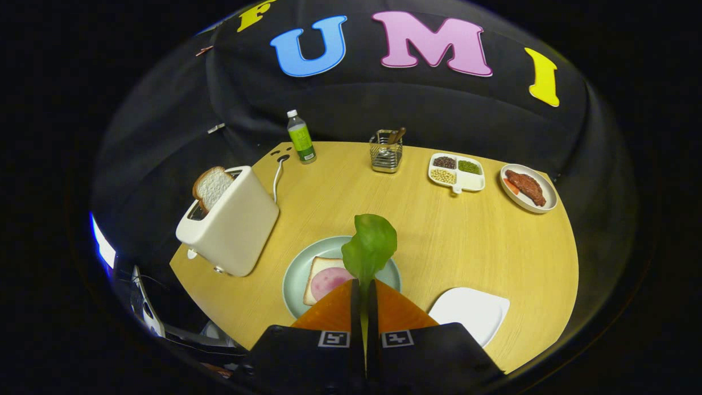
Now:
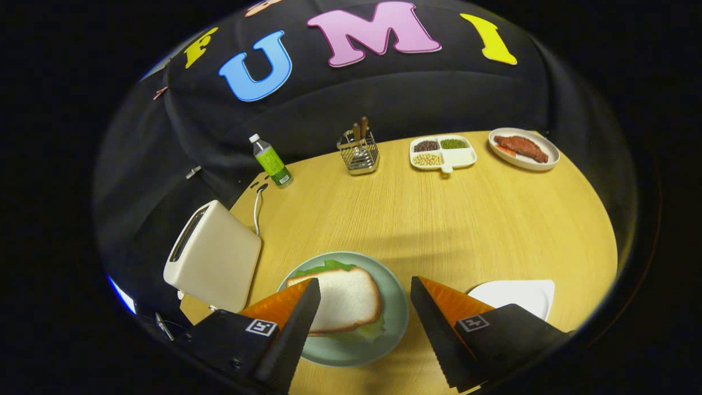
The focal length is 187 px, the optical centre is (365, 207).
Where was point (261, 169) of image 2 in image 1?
[286, 140]
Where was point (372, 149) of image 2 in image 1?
[397, 151]
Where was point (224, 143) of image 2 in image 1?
[255, 108]
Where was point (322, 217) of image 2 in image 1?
[340, 202]
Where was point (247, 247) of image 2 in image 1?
[266, 214]
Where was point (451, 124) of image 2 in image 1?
[473, 147]
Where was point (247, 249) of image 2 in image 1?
[266, 216]
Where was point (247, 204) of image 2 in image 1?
[266, 170]
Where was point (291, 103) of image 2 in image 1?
[335, 88]
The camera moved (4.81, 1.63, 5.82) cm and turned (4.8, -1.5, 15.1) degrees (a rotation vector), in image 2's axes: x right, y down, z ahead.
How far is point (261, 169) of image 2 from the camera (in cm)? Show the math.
Same point in image 1: (286, 140)
Lens distortion: too large to triangulate
Estimated depth ≈ 80.0 cm
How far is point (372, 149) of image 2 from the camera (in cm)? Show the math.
Same point in image 1: (397, 151)
Lens distortion: too large to triangulate
Estimated depth ≈ 46.3 cm
